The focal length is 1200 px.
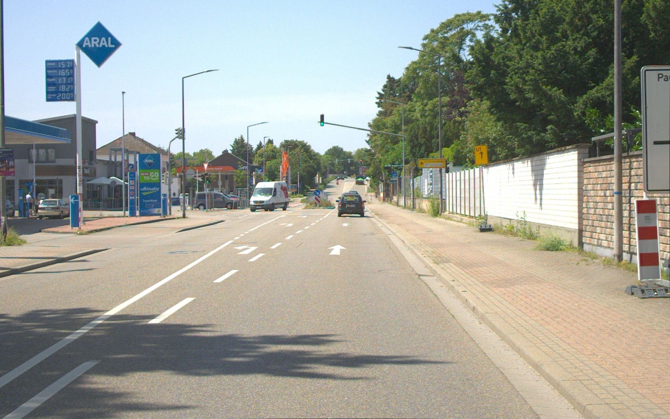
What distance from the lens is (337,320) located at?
14.1m

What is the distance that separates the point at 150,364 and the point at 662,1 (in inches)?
913

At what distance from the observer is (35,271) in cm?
2438

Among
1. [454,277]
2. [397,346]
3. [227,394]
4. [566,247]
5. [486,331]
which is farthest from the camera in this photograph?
[566,247]

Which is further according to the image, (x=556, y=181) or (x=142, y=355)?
(x=556, y=181)

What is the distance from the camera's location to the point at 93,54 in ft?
176

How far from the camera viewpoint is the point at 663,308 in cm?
1438

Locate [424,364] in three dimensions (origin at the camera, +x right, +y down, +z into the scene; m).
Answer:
(0.80, 1.39, 10.49)

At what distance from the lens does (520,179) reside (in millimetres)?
36822

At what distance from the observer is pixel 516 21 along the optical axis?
3111 cm

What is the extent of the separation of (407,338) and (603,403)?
14.1ft

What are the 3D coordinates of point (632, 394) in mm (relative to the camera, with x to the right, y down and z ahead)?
(2149, 1340, 8560)

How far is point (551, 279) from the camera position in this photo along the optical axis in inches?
755

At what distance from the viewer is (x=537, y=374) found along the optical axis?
1001cm

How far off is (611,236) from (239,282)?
8.43m

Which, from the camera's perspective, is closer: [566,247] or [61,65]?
[566,247]

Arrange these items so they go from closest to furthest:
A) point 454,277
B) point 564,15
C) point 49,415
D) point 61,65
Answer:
1. point 49,415
2. point 454,277
3. point 564,15
4. point 61,65

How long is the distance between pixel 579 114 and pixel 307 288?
12.1 metres

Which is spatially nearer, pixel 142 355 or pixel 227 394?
pixel 227 394

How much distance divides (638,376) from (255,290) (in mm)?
9509

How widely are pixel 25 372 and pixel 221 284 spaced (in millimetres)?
9444

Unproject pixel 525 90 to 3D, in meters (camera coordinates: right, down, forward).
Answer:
(4.77, -2.81, 29.67)

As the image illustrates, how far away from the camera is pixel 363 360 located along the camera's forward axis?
1069 centimetres
